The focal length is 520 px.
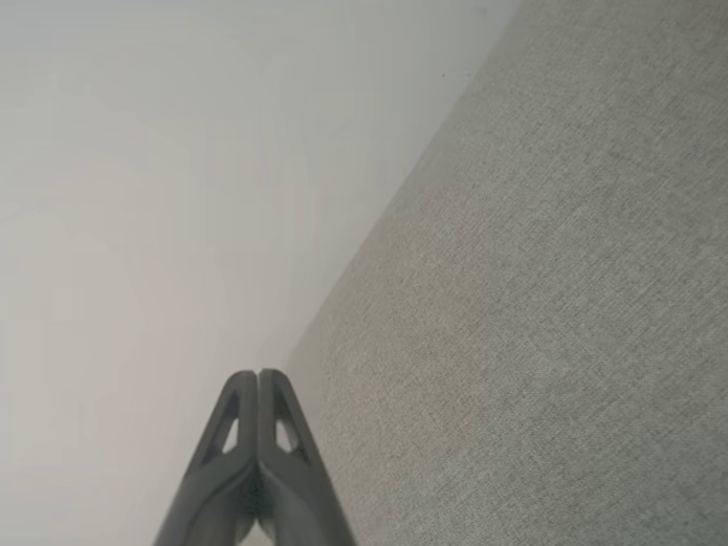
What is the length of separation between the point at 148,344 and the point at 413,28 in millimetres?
492

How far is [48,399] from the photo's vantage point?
655 millimetres

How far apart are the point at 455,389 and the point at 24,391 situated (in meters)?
0.65

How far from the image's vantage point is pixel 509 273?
10.12 inches

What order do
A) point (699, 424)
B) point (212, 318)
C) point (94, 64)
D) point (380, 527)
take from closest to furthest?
point (699, 424)
point (380, 527)
point (94, 64)
point (212, 318)

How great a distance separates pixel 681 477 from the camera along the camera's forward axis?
0.539 feet

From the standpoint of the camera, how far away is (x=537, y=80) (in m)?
0.31

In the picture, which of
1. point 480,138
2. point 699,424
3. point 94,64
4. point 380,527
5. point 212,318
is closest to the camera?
point 699,424

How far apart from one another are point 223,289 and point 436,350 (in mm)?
429

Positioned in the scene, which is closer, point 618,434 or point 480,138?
point 618,434

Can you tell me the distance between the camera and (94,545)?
2.774 feet

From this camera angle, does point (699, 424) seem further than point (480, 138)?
No

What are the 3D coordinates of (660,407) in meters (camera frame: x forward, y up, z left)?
(0.177, -0.041, -0.089)

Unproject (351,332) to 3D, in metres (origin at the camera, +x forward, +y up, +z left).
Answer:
(0.384, -0.044, 0.010)

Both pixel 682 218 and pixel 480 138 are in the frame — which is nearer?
pixel 682 218

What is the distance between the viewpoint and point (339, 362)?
1.234 feet

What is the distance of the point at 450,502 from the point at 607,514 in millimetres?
68

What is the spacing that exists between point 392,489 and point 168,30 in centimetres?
46.4

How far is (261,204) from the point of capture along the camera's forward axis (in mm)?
605

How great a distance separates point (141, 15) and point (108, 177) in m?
0.17

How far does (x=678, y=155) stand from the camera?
209mm

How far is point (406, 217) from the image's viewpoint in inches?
15.12

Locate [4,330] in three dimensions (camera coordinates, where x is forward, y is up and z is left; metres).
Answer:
(0.582, -0.074, 0.457)
